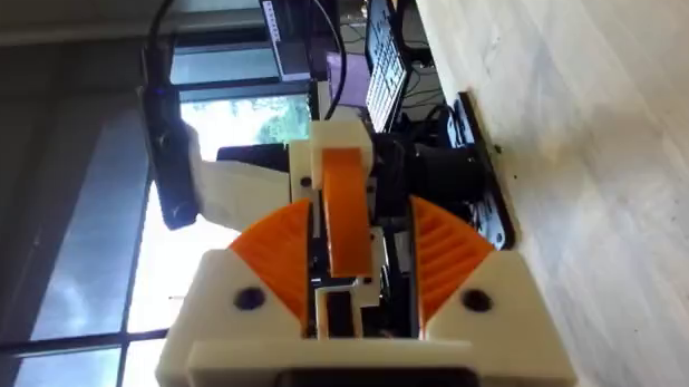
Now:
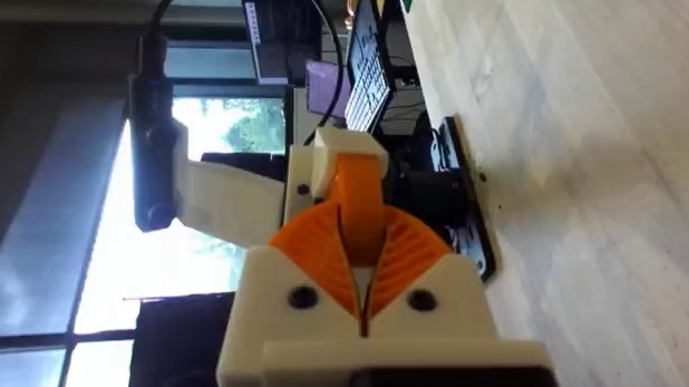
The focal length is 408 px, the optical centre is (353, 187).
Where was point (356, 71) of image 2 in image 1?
[373, 58]
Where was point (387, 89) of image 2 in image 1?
[404, 72]
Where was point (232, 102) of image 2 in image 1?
[260, 102]
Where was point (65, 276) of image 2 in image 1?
[116, 278]
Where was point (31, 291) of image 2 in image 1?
[88, 294]
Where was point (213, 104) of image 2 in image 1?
[242, 105]
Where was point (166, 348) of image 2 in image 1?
hidden
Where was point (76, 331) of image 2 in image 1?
[129, 331]
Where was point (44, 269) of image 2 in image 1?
[97, 273]
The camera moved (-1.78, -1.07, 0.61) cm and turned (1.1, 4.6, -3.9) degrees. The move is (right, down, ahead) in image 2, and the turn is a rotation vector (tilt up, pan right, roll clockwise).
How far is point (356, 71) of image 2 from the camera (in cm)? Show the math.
In image 1: (373, 58)
Lens distortion: small
With the camera's turn undone = (373, 58) rotated by (-1.1, -4.6, 3.9) degrees = (349, 67)
Disparity in x = 349 - 356 = -7 px, too small to triangulate
Depth by eye ~ 111.4 cm
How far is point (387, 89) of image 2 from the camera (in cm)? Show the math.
In image 1: (404, 72)
Lens distortion: small
With the camera's turn undone = (404, 72) rotated by (-1.1, -4.6, 3.9) degrees = (378, 84)
Disparity in x = 378 - 387 = -9 px, too small to triangulate
Depth by eye ~ 84.1 cm
